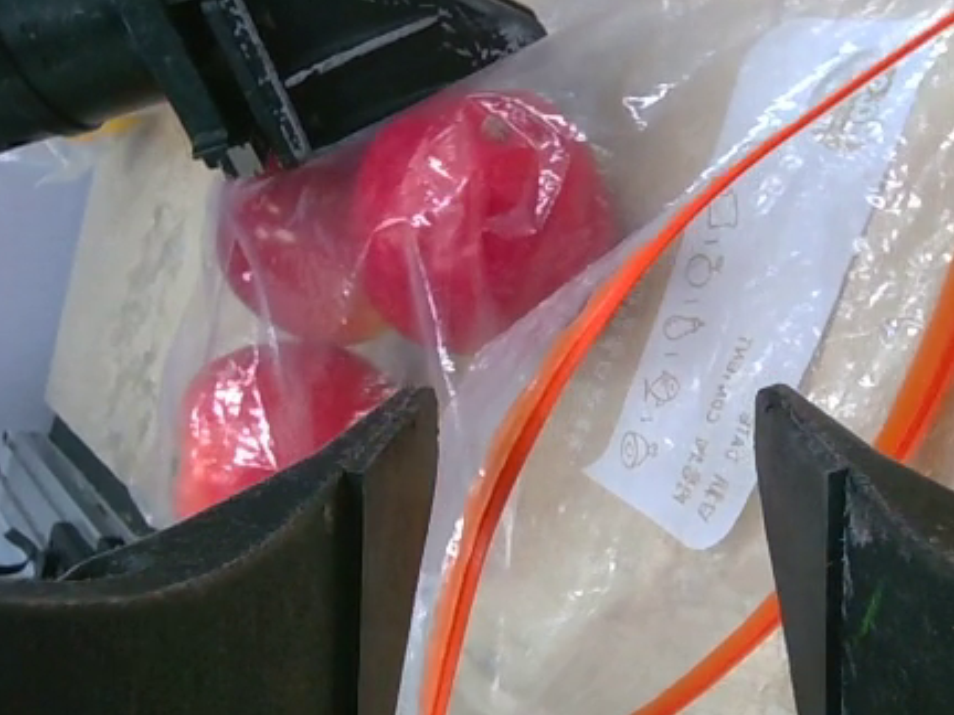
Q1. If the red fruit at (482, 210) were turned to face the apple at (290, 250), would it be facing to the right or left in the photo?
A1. left

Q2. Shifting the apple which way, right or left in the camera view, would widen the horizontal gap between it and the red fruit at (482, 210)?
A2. left

